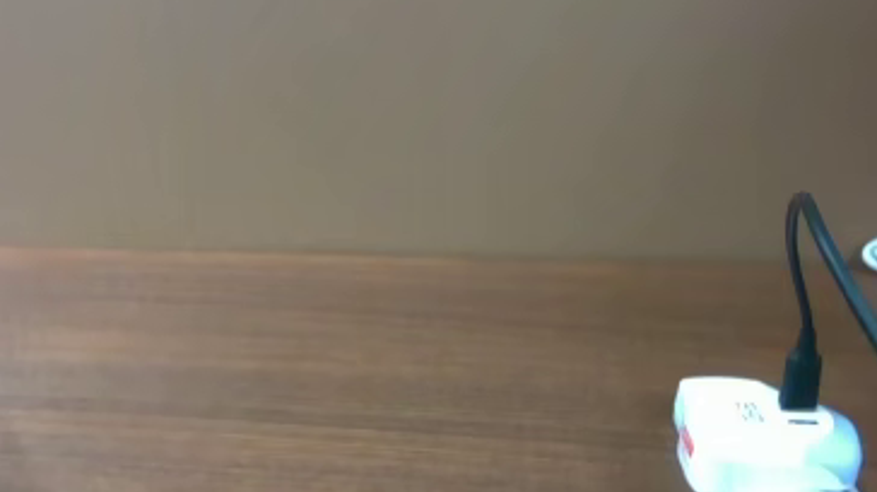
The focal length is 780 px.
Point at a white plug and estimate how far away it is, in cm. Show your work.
Pixel: (757, 432)
Endpoints: (680, 441), (858, 441)
Apparent span = 858 - 680 = 178 px
Real span: about 7.3 cm
Depth = focal length * real span / apparent span = 780 * 7.3 / 178 = 32.0 cm
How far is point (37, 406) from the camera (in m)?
0.46
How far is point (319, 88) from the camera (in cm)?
59.9
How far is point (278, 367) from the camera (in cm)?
49.0
